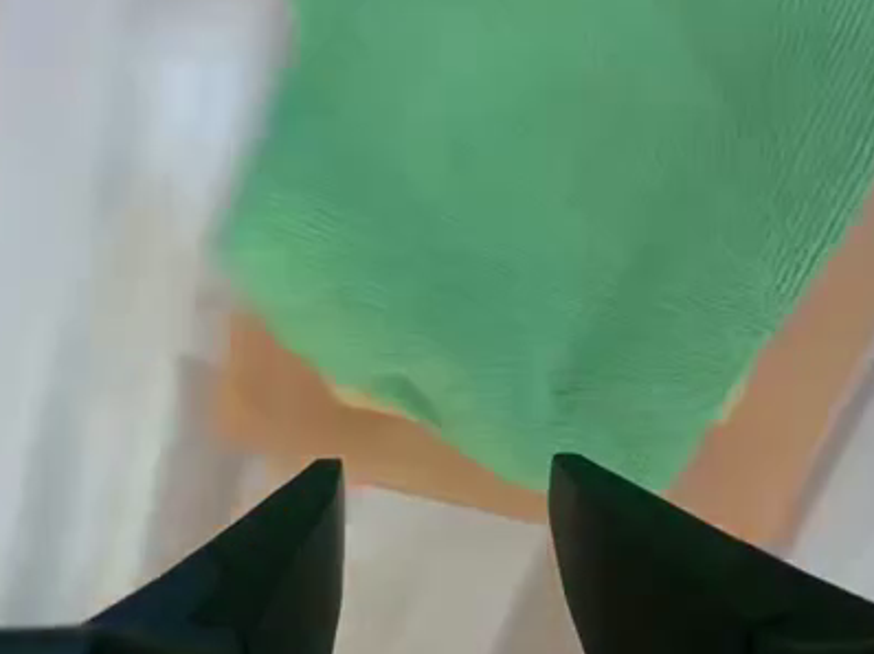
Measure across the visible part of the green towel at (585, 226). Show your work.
Actual span ≈ 14.7 cm
Edges: (229, 226), (846, 226)
Apparent span = 846 - 229 = 617 px
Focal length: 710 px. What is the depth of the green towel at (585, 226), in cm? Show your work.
Distance = focal length * actual span / apparent span = 710 * 14.7 / 617 = 16.9 cm
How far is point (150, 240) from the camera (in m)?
0.260
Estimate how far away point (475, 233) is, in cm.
17.0
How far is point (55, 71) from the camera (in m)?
0.239
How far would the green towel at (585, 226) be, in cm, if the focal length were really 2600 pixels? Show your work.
Distance = focal length * actual span / apparent span = 2600 * 14.7 / 617 = 61.9 cm
